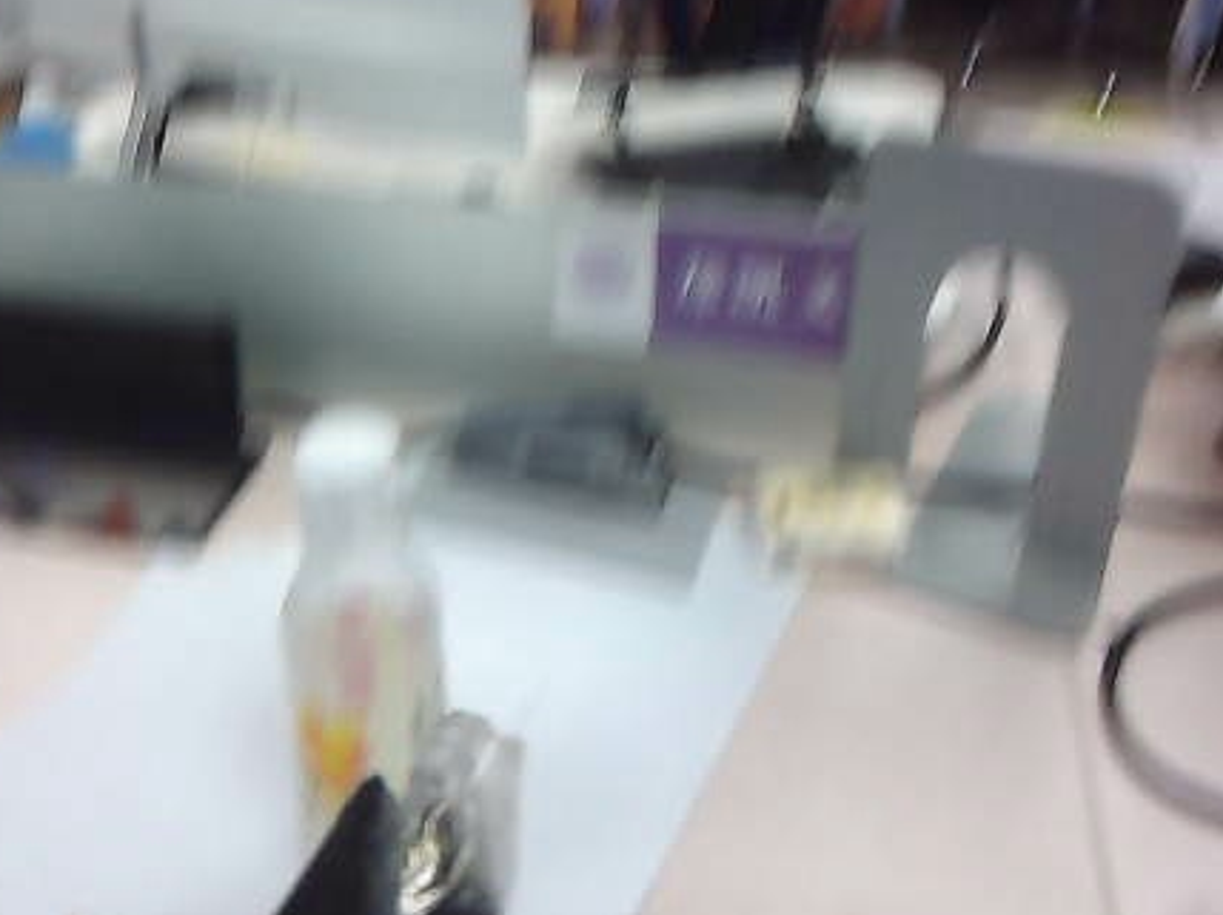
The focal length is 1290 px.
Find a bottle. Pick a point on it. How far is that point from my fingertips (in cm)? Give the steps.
Where the fingertips would meet: at (399, 797), depth: about 9.6 cm
Bottle: at (363, 611), depth: about 48.5 cm
Ahead = object depth - fingertip depth = 48.5 - 9.6 = 38.9 cm
Right of the fingertips: about -5.0 cm
Down from the fingertips: about 8.2 cm
Distance = sqrt(ahead^2 + right^2 + down^2) = sqrt(38.9^2 + (-5.0)^2 + 8.2^2) = 40.1 cm
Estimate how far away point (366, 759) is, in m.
0.50
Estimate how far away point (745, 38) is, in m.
1.72
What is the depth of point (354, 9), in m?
0.89
